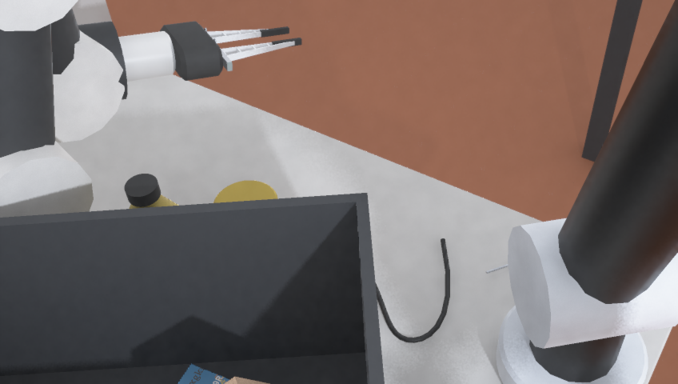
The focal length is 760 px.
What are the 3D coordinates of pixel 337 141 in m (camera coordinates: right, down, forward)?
(-0.003, -0.066, 0.995)

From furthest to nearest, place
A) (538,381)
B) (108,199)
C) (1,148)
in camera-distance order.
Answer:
(108,199), (538,381), (1,148)

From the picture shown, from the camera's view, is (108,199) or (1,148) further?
(108,199)

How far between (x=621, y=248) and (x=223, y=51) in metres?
0.476

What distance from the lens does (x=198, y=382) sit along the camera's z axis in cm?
66.7

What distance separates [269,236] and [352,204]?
77mm

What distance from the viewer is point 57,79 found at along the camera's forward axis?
722 millimetres

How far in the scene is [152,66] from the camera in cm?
79.6

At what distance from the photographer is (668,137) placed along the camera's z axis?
419 mm

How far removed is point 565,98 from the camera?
8.117ft

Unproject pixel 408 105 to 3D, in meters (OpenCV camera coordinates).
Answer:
(0.229, -0.284, 2.498)

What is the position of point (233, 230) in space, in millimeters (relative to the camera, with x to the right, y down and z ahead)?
(-87, 32, 628)

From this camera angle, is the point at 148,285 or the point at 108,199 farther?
the point at 108,199

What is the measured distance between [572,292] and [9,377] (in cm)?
55.3

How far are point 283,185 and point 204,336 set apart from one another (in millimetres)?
263

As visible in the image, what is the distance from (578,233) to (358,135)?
1867 millimetres

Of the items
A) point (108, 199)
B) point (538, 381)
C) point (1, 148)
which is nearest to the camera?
point (1, 148)

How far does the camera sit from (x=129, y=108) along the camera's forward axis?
106.9 centimetres

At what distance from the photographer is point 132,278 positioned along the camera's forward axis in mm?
666

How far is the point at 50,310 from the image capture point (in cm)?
69.5

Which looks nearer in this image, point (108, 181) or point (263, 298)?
point (263, 298)

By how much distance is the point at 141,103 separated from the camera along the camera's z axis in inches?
42.33

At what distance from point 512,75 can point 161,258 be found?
2.113 m
